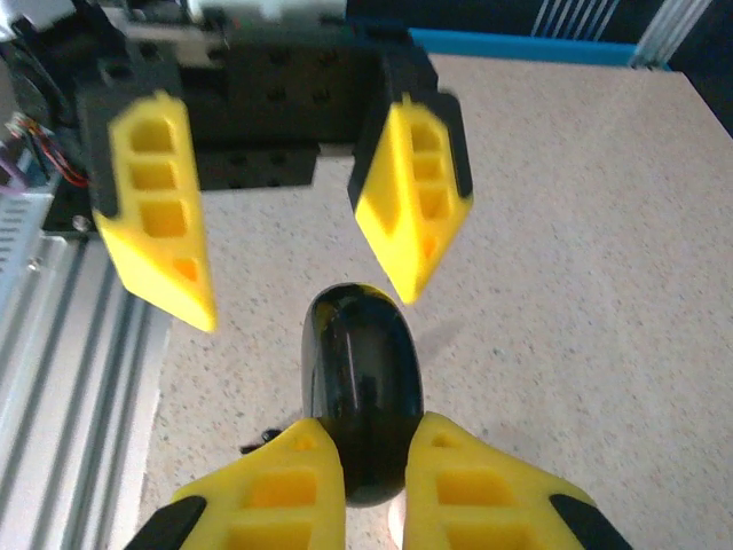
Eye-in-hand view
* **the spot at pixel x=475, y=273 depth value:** 44.0 cm
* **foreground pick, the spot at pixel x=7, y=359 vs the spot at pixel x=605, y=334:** the spot at pixel x=7, y=359
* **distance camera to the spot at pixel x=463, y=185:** 15.0 cm
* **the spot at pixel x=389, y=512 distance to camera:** 31.5 cm
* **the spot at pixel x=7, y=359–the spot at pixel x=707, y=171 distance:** 77.7 cm
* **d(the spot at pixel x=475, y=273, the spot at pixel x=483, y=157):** 17.1 cm
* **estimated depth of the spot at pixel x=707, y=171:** 57.1 cm
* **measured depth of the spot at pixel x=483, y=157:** 53.4 cm
